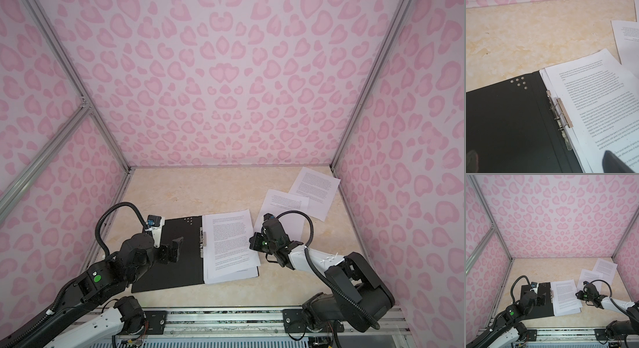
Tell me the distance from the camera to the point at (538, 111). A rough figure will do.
Approx. 314 millimetres

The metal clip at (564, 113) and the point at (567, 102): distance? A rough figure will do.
Approx. 41 millimetres

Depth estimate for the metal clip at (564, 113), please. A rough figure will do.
Approx. 300 millimetres

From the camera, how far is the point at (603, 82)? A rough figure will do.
Approx. 380 millimetres

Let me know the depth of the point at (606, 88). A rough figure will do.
Approx. 372 millimetres

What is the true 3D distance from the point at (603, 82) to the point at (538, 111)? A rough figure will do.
Approx. 198 millimetres

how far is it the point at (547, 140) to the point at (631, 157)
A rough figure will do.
Approx. 179 millimetres

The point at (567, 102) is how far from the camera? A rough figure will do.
Approx. 335 millimetres

